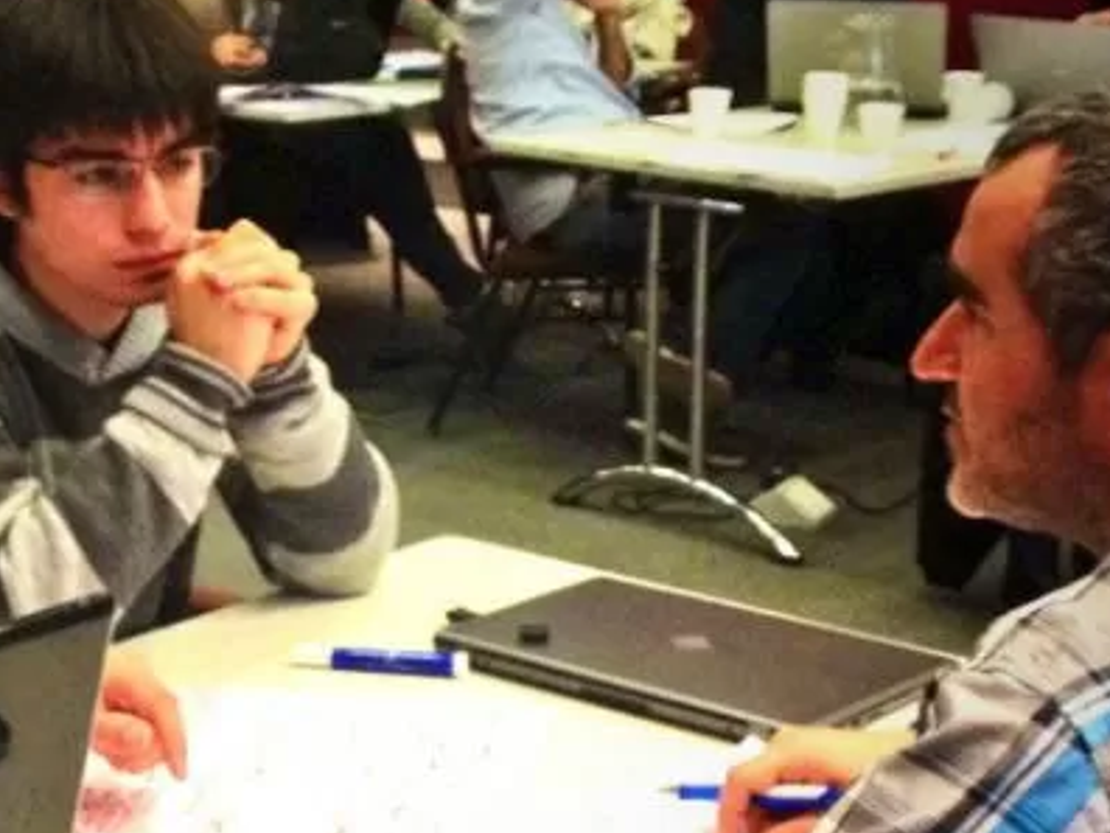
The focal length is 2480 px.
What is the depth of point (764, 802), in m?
1.735
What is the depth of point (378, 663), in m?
2.096
